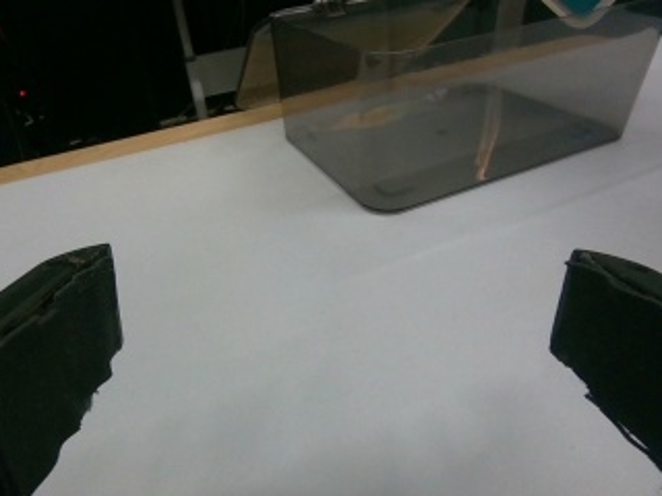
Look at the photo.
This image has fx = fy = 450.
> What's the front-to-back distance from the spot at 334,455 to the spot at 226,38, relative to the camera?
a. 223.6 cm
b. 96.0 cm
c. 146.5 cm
c
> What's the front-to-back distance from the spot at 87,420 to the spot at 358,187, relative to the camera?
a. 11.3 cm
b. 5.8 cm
a
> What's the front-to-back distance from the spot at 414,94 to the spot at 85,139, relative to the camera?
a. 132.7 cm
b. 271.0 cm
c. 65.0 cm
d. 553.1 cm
a
